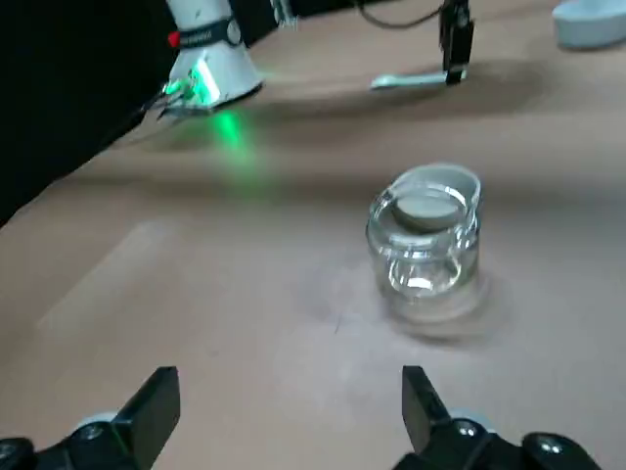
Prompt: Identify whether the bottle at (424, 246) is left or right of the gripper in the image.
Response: right

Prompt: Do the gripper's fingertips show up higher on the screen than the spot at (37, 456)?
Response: yes

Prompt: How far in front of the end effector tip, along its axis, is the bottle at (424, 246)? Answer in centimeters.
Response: about 13.2cm

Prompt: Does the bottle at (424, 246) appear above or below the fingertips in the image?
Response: above

